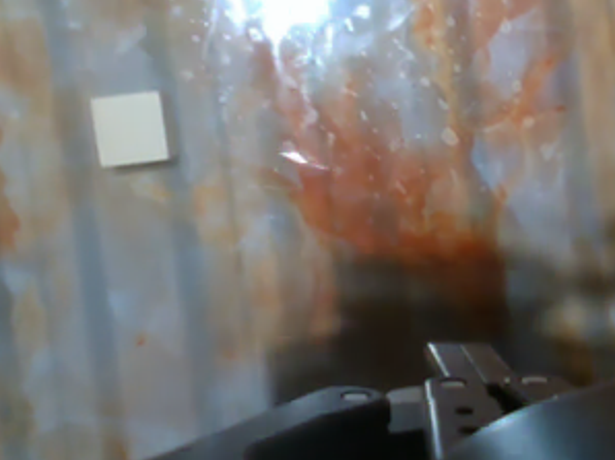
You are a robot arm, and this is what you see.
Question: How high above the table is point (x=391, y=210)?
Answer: 0 millimeters

